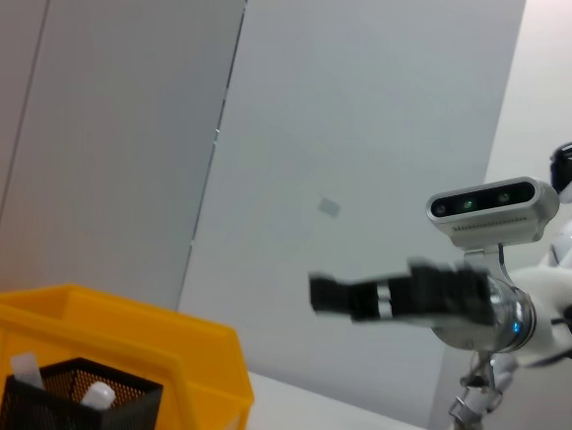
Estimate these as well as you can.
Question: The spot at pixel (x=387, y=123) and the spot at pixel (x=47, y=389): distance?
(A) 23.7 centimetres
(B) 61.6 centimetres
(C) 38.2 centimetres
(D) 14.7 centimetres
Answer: B

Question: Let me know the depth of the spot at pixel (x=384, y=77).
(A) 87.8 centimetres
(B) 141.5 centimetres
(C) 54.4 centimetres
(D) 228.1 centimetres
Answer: A

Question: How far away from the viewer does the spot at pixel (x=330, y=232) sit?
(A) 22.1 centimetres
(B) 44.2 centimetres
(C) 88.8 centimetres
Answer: C

